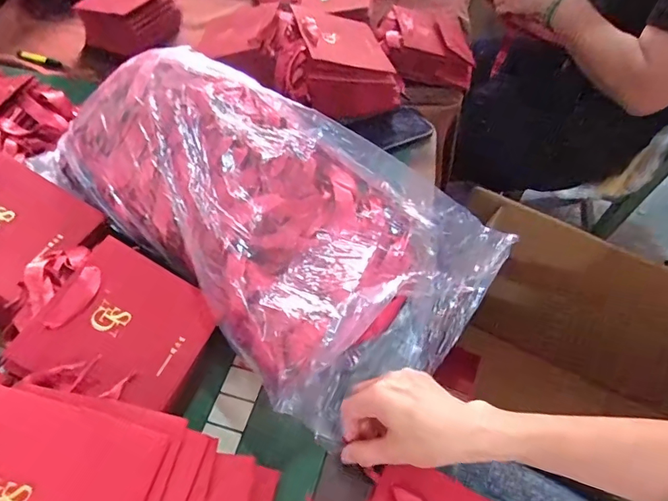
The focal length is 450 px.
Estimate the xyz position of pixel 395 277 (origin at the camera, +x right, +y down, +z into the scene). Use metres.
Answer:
(0.064, 0.028, 0.470)

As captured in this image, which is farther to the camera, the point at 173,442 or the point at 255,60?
the point at 255,60

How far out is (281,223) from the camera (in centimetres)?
48.7

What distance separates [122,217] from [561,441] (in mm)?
497

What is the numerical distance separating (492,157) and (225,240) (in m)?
0.67

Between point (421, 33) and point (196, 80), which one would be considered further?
point (421, 33)

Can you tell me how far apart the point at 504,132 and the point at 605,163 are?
20.0 centimetres

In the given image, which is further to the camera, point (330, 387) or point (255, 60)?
point (255, 60)

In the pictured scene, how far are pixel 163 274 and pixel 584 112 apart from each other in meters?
0.74

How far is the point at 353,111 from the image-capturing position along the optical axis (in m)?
0.68

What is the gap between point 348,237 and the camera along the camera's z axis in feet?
1.63

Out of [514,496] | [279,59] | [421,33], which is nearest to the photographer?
[514,496]

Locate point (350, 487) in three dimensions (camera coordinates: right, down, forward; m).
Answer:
(0.016, 0.225, 0.432)

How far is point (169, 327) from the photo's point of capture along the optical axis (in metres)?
0.44

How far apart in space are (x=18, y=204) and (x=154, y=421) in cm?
31.7

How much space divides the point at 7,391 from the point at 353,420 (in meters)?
0.28

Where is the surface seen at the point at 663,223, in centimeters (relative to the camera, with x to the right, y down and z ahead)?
(90.2, -7.3, 125.1)

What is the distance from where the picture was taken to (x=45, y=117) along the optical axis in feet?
2.06

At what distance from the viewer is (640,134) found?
0.84 metres

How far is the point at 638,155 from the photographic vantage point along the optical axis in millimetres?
865

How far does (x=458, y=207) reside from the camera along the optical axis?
1.773 ft

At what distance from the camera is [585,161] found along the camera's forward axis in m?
0.88

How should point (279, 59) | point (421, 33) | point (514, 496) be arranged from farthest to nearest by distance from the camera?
point (421, 33) → point (279, 59) → point (514, 496)
